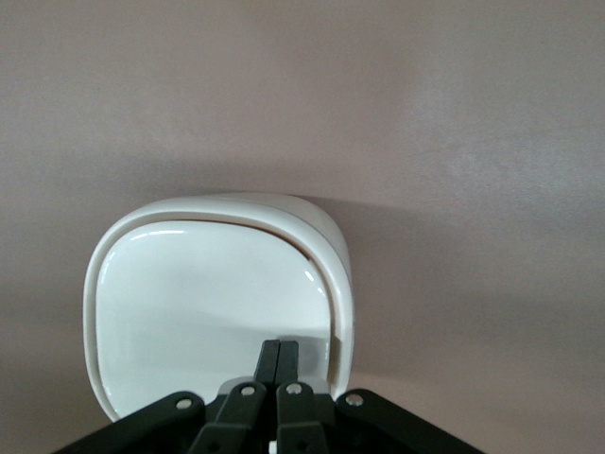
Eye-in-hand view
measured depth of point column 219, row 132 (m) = 0.292
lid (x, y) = column 213, row 303
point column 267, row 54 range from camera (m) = 0.278
